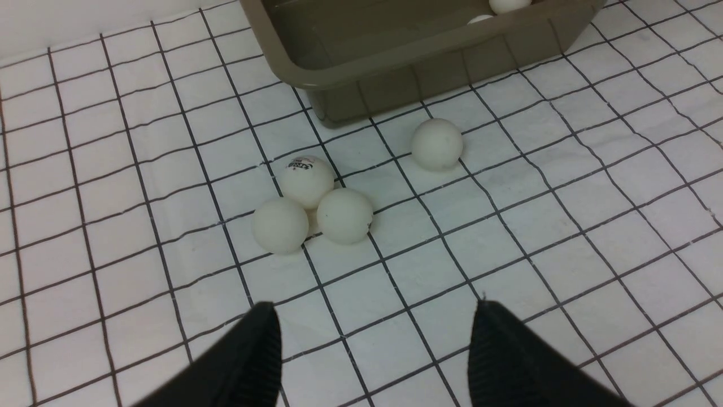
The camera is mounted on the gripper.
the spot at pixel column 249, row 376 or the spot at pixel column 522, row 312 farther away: The spot at pixel column 522, row 312
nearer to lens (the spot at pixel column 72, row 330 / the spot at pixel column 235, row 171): The spot at pixel column 72, row 330
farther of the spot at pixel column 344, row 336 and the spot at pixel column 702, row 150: The spot at pixel column 702, row 150
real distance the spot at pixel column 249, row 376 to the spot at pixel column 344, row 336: 250 mm
